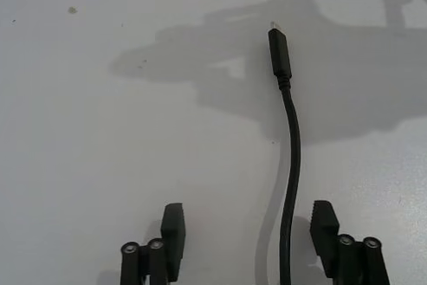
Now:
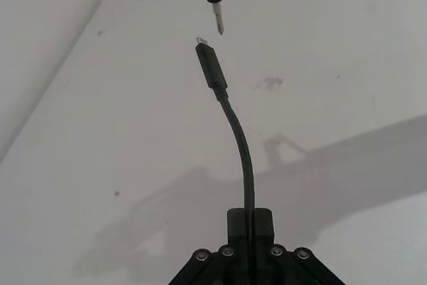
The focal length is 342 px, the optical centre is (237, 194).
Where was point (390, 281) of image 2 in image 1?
[425, 214]
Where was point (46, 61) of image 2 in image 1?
out of view
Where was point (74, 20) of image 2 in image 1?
out of view
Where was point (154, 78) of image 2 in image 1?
out of view
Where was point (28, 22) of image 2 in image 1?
out of view
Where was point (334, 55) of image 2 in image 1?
out of view
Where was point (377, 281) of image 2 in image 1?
[410, 209]
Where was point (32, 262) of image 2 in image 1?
out of view
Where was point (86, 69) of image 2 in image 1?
out of view
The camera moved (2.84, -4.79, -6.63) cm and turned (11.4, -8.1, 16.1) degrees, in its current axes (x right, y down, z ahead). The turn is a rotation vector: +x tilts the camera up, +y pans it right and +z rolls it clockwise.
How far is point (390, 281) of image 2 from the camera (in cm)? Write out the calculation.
Match in image 1: (425, 214)
Lens distortion: small
Corrected for the turn = (425, 214) rotated by (-11.4, 8.1, -16.1) degrees = (505, 221)
Disparity in x = 505 − 390 = 115 px
Pixels from centre = 505 − 237 = 268 px
Depth = (focal length × move right − pixels from centre × move ahead) ÷ disparity = (342 × 2.84 − 268 × (-6.63)) ÷ 115 = (971.28 − (-1776.84)) ÷ 115 = 2748.12 ÷ 115 = 23.9 cm
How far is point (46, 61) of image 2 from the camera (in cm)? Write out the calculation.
Match in image 1: out of view, so can't triangulate
Depth ≈ 51.0 cm
